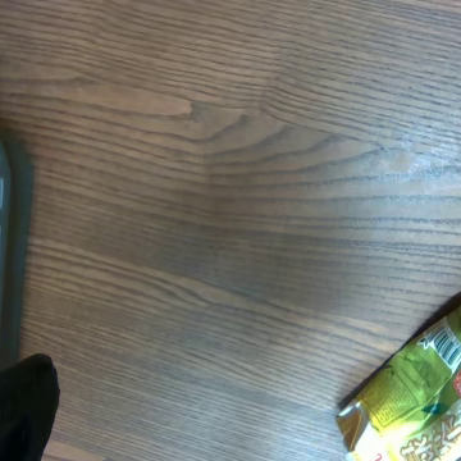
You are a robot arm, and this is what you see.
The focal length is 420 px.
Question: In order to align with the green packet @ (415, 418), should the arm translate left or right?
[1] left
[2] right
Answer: [2] right

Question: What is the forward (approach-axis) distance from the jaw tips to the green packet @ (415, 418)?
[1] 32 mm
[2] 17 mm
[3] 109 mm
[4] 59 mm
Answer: [3] 109 mm

